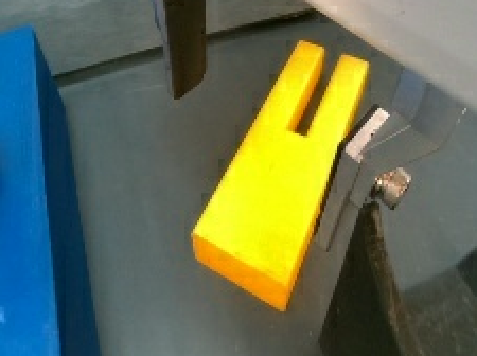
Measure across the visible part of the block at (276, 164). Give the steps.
Real size: about 14.8 cm
Edges: (235, 280), (319, 47)
Size in the image = sqrt((319 - 235)^2 + (280 - 47)^2) = 248 px
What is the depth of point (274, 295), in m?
0.16
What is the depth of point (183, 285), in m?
0.18
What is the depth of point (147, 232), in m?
0.19
